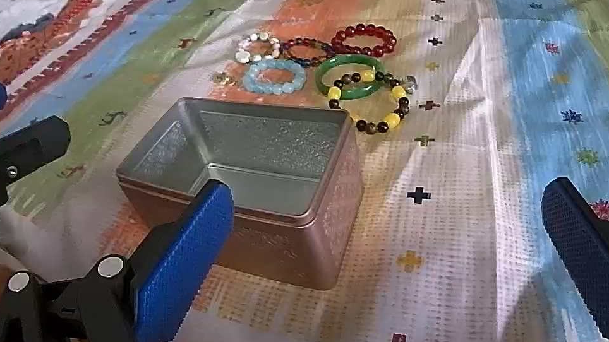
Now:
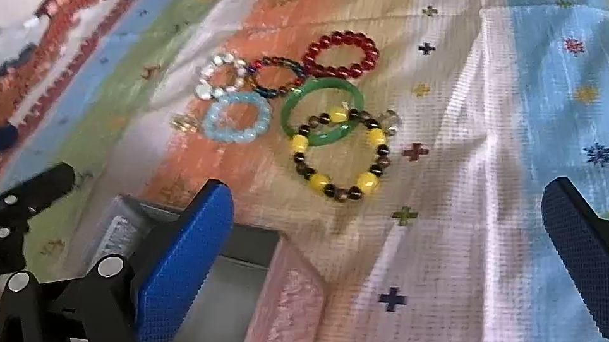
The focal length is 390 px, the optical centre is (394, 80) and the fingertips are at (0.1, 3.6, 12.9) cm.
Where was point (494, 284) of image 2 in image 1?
[499, 188]
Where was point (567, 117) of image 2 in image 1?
[546, 92]
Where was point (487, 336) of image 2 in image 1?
[498, 220]
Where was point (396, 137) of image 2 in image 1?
[413, 95]
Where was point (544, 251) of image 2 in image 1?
[535, 170]
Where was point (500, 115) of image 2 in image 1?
[494, 87]
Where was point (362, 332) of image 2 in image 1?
[395, 218]
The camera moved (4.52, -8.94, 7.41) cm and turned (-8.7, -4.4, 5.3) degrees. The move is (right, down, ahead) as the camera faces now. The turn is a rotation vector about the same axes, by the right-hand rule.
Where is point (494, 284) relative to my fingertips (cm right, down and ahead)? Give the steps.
Match in image 1: (499, 188)
Lens distortion: too large to triangulate
Depth by eye ≈ 19.9 cm
Right of the camera ≈ 5.8 cm
Down from the camera ≈ 11.9 cm
From the fingertips = (right, down, depth) - fingertips = (5.8, 11.9, 19.9) - (0.1, 3.6, 12.9) = (5.7, 8.3, 7.0) cm
Between the fingers? no
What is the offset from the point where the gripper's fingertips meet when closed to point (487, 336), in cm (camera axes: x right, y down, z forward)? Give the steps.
Match in image 1: (498, 220)
Lens distortion: too large to triangulate
Depth by eye ≈ 17.4 cm
Right of the camera ≈ 5.1 cm
Down from the camera ≈ 13.9 cm
From the fingertips = (right, down, depth) - fingertips = (5.1, 13.9, 17.4) - (0.1, 3.6, 12.9) = (5.0, 10.3, 4.5) cm
Between the fingers? no
